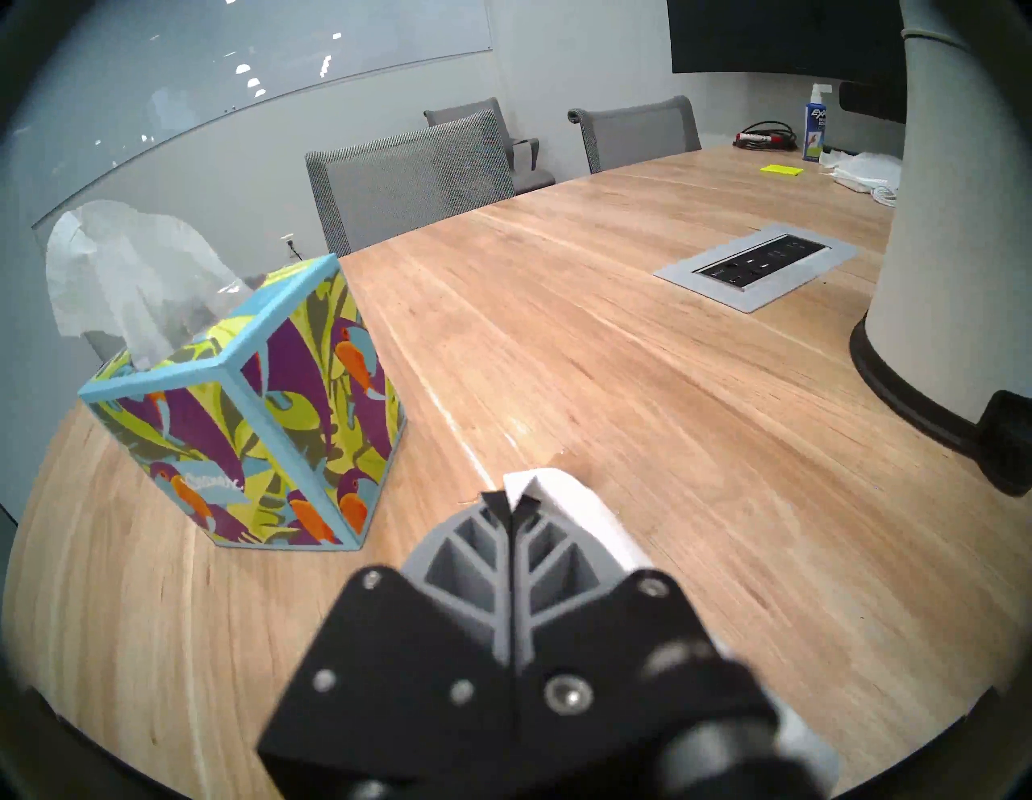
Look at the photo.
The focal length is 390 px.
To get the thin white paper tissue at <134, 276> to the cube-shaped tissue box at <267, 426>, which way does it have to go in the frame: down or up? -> Down.
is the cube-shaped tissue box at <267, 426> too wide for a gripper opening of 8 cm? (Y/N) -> Y.
